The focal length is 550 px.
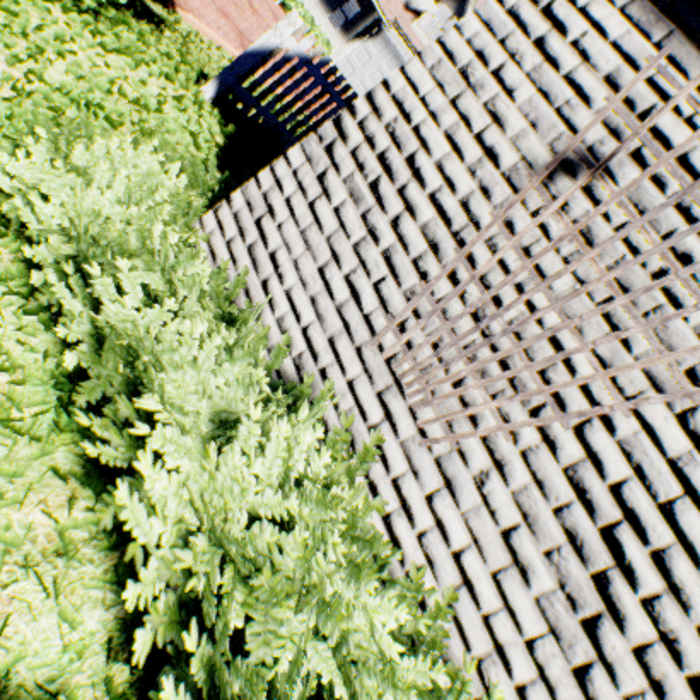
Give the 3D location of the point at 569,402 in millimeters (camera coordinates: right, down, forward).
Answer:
(907, 203, 2400)

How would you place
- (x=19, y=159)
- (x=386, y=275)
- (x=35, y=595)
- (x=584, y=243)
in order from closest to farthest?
1. (x=35, y=595)
2. (x=584, y=243)
3. (x=386, y=275)
4. (x=19, y=159)

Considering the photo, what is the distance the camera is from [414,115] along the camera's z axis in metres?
2.86

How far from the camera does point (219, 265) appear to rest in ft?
10.7

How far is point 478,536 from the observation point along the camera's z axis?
2.48 m

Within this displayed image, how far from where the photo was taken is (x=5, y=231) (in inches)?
110

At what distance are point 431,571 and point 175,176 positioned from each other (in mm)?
2887

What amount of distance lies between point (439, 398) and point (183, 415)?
3.80 ft

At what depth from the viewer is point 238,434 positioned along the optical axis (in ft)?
6.86

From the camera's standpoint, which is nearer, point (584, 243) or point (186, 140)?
point (584, 243)

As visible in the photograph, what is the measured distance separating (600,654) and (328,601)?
3.57 feet

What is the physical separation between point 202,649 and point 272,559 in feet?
1.18

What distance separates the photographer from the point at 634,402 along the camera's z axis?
89.7 inches

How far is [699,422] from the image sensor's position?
7.26 feet

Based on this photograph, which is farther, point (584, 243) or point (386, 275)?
point (386, 275)

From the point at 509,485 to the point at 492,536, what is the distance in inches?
8.9

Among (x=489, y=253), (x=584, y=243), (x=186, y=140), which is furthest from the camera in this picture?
(x=186, y=140)

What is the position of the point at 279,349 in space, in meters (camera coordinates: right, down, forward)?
(-0.37, -0.02, 2.82)

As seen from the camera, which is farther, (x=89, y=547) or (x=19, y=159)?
(x=19, y=159)

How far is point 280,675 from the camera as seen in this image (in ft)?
6.14

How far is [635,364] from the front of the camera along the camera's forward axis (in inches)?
90.2

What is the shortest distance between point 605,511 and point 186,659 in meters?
1.70

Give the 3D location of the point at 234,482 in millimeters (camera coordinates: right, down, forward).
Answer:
(-439, 486, 2082)
